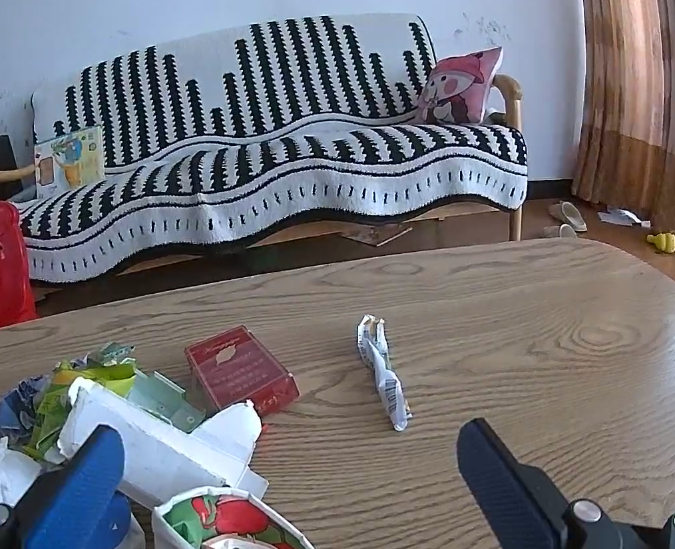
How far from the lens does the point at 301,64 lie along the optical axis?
137.9cm

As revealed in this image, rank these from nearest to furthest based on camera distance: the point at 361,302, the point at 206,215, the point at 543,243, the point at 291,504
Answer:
the point at 291,504 → the point at 361,302 → the point at 543,243 → the point at 206,215

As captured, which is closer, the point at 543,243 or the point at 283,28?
the point at 543,243

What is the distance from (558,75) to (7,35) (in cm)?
268.9

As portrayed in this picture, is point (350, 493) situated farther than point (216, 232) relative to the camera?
No

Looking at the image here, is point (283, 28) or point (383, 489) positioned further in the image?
point (283, 28)

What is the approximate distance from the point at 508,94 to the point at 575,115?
1.196m

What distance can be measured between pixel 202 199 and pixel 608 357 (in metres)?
0.880

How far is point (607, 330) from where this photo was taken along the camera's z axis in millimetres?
318

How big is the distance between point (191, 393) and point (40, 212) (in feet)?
3.119

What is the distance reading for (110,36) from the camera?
1.281 metres

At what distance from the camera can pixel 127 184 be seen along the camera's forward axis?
37.46 inches

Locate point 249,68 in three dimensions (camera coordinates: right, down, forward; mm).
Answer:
(-301, -767, 1349)

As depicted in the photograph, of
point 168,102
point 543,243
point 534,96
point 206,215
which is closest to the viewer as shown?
point 543,243

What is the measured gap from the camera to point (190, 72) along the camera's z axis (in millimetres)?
1312

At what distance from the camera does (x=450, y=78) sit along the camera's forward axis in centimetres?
117.2

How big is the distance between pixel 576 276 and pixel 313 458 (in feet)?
1.155

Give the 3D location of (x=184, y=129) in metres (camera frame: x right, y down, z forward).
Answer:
(-0.533, -0.531, 1.324)

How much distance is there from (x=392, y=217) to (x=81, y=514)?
101.3 centimetres

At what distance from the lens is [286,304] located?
1.324 feet

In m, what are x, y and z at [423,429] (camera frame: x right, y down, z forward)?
(0.058, 0.099, 0.249)

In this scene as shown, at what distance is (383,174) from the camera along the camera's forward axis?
997 millimetres

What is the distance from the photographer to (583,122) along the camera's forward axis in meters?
1.854
